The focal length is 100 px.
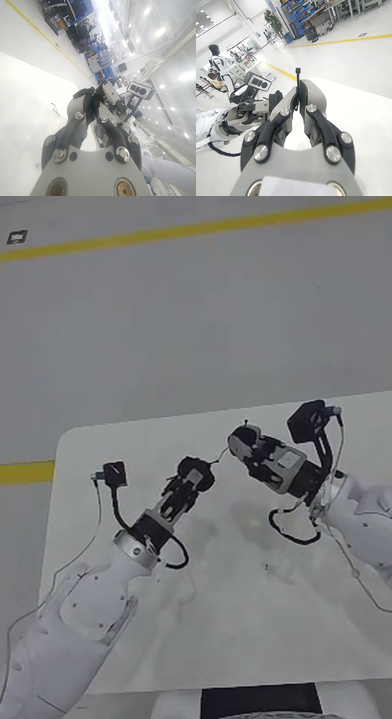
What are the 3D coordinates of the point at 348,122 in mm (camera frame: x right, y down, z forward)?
(195, 85, 341)

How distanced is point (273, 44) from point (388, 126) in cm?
733.1

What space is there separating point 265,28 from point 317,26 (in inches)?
155.05

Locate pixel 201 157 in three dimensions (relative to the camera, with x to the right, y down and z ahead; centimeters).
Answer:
(-177.7, 112.9, 209.1)

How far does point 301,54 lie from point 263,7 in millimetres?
5096

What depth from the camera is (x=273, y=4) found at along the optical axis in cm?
394.9

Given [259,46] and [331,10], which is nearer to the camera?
[331,10]

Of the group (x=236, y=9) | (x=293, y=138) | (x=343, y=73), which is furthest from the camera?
(x=236, y=9)

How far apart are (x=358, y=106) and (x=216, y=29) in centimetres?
769.0

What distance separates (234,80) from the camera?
9.573 feet

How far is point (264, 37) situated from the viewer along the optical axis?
6.028 meters

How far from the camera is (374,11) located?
2.164 meters

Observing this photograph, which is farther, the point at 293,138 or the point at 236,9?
the point at 236,9

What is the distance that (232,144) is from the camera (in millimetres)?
1906

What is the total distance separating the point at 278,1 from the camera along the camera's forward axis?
3.885 metres

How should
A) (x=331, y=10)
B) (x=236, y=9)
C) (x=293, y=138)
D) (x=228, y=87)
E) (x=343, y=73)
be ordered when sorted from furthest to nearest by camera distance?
(x=236, y=9)
(x=331, y=10)
(x=228, y=87)
(x=343, y=73)
(x=293, y=138)

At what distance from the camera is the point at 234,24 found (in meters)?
5.255

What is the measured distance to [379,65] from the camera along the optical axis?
1.176 m

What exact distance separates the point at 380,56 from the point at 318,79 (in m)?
1.361

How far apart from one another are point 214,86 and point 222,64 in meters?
1.288

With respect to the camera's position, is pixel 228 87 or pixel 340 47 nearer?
pixel 340 47

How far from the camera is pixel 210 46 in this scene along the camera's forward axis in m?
2.184

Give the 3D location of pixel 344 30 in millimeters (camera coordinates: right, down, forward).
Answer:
(1448, -1943, 2427)
